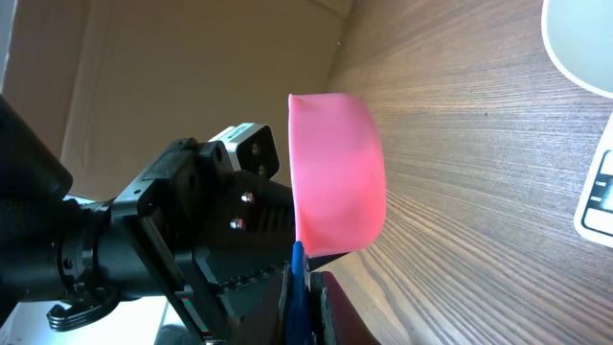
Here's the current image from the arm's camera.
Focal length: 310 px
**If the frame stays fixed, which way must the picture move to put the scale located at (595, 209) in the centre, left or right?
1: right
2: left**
2

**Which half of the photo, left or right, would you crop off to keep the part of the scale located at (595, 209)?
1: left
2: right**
1

